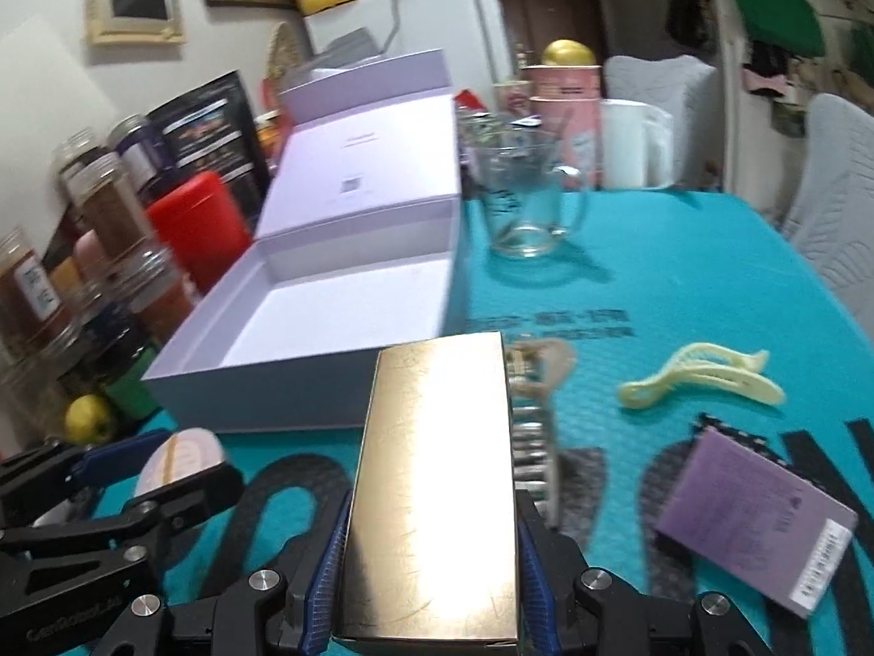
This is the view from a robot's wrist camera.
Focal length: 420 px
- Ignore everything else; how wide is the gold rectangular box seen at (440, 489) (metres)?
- ~0.043 metres
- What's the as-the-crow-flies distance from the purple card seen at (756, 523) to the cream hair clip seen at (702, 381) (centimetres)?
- ~10.3 centimetres
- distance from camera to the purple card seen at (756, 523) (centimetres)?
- ~12.6 centimetres
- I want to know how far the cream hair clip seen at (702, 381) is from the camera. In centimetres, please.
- ~20.6 centimetres
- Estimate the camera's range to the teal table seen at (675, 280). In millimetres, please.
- ~289 millimetres
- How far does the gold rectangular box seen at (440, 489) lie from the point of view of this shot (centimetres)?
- ~10.7 centimetres
